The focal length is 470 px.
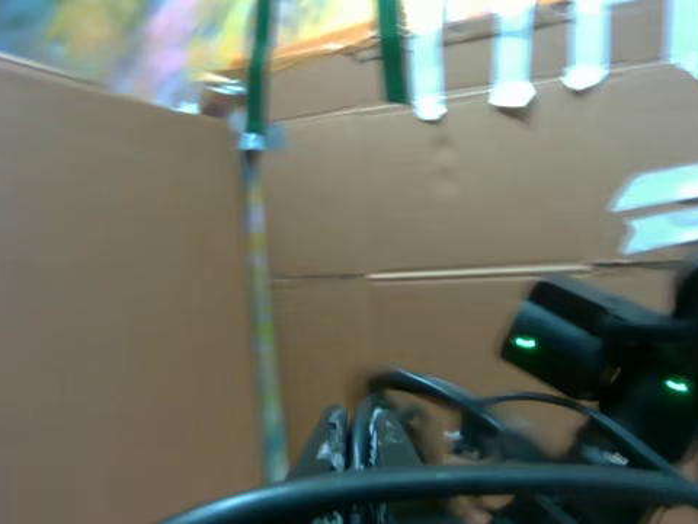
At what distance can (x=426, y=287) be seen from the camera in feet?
2.765

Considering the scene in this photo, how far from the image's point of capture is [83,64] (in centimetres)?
107.4

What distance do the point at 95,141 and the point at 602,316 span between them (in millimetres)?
602

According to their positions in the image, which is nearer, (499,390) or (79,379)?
(79,379)

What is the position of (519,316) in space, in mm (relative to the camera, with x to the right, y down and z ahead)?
(116, 37, 315)

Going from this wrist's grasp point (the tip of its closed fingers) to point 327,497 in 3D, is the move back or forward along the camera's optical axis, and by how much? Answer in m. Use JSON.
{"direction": "back", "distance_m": 0.035}

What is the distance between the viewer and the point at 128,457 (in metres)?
0.634

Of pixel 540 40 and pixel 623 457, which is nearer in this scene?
pixel 623 457

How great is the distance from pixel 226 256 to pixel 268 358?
246mm

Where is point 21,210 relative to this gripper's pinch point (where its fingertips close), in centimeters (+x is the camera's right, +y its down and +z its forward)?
(-35.5, -8.9, 42.2)

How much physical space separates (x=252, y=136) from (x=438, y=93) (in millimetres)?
373

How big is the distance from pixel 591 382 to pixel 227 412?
0.677m

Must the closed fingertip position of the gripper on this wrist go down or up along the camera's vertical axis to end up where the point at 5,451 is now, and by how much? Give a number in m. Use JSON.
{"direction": "down", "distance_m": 0.161}

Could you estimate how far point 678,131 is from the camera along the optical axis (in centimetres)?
68.1

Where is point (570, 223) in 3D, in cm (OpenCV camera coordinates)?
(35.8, -6.2, 74.7)

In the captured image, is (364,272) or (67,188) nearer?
(67,188)

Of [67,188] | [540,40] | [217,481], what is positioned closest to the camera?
[67,188]

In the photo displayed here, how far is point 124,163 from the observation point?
643 mm

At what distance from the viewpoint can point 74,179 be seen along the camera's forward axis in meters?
0.575

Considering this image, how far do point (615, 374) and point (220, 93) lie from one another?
0.890 m

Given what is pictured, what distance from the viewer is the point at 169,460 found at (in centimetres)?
69.8

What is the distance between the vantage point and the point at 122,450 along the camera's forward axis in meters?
0.625

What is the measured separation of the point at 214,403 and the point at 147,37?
2.517 ft

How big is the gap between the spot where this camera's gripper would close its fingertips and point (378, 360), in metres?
0.809

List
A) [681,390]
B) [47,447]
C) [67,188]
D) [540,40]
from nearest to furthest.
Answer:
[681,390]
[47,447]
[67,188]
[540,40]

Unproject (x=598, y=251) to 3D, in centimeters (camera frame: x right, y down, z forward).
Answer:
(39.8, -1.7, 73.6)

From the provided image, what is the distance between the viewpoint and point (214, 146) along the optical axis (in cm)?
82.1
